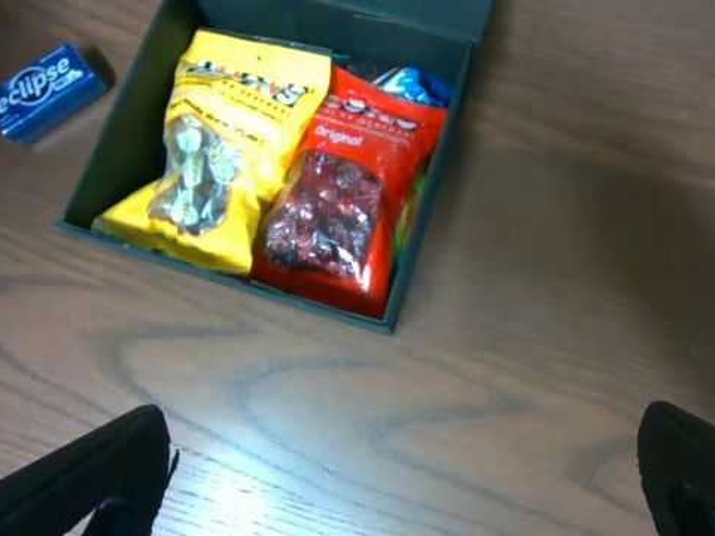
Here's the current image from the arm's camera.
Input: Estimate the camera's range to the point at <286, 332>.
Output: 34 cm.
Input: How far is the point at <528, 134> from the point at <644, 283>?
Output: 14 cm.
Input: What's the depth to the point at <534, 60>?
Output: 37 cm.
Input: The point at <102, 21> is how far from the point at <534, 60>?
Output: 35 cm.
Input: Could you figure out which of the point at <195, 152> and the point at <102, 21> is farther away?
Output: The point at <102, 21>.
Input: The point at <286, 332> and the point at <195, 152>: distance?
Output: 13 cm.
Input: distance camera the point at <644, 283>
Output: 33 cm.
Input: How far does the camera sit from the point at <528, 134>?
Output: 36 cm.
